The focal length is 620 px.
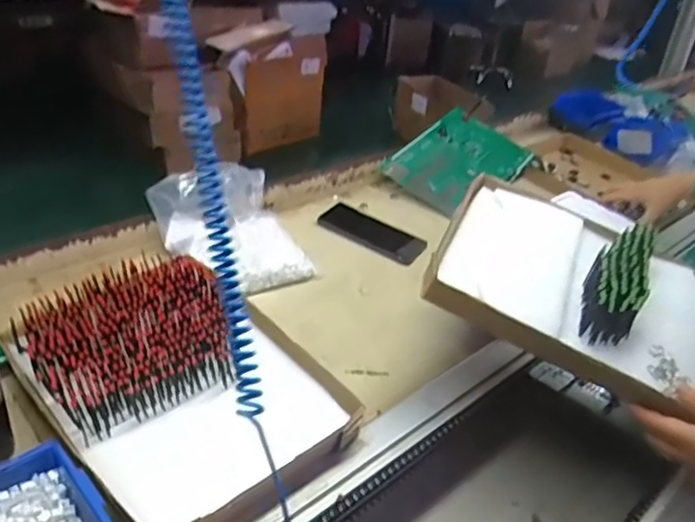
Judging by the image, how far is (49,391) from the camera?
1.817ft

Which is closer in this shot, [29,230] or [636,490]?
[636,490]

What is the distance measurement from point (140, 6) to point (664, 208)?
225.5 cm

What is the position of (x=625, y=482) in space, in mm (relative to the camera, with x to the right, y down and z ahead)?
(312, 249, 691)

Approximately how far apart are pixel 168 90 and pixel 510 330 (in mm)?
2112

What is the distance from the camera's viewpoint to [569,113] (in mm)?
1431

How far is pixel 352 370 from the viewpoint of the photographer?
701 mm

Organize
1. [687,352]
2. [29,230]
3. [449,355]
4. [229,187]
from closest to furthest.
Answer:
[687,352], [449,355], [229,187], [29,230]

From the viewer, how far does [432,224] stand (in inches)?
37.57

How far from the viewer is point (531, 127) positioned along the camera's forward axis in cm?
141.2

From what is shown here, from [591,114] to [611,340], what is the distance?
92.9cm

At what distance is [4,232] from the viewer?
2.377 m

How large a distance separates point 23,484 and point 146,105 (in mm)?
2231

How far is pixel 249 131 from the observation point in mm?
2800

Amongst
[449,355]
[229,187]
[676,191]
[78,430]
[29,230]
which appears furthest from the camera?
[29,230]

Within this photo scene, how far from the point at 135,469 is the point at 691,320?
58.2cm

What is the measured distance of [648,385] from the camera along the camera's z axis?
1.892 ft

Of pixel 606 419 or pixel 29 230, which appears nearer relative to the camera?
pixel 606 419

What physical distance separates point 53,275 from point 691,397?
27.35 inches

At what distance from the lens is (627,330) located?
619mm

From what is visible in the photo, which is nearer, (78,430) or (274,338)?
(78,430)

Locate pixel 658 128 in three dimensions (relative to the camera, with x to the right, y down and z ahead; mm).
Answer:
(631, -269, 1267)

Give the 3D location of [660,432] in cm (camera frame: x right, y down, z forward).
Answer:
(28.6, 15.7, 56.2)
